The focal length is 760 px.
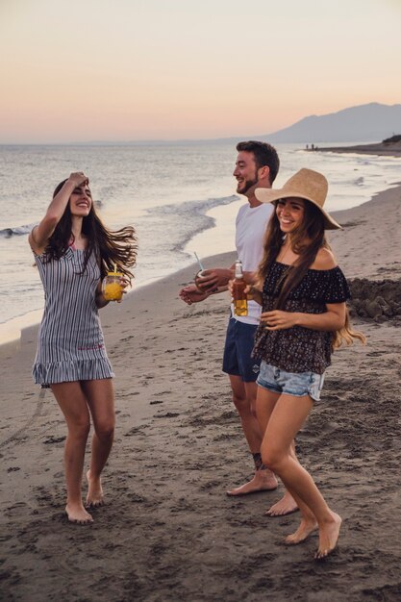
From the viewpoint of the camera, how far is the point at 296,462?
3.64 meters

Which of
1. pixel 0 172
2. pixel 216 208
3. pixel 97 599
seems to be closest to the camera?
pixel 97 599

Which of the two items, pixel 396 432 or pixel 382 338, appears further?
pixel 382 338

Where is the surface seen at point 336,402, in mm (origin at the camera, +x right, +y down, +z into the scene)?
(1072, 802, 5988)

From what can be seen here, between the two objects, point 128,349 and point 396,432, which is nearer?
point 396,432

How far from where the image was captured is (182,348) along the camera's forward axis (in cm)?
835

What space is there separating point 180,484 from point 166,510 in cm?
37

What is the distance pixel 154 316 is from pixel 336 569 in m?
7.30

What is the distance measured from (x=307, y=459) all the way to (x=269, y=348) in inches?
63.1

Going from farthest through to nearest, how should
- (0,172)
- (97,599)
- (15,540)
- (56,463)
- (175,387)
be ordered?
(0,172) → (175,387) → (56,463) → (15,540) → (97,599)

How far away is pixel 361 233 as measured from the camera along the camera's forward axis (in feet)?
56.2

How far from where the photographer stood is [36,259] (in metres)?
4.21

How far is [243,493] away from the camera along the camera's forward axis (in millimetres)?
4496

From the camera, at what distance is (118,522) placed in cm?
422

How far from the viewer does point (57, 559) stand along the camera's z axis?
12.5 feet

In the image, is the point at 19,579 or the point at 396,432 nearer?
the point at 19,579

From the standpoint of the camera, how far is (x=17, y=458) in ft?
17.8

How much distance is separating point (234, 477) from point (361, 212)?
1927cm

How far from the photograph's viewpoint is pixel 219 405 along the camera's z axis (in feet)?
20.1

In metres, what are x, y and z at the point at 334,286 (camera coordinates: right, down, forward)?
(0.62, -0.07, 3.51)

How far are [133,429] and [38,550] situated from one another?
6.29 feet

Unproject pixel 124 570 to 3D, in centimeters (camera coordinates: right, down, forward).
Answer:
(-37, 130, 366)

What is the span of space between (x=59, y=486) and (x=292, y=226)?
2375mm
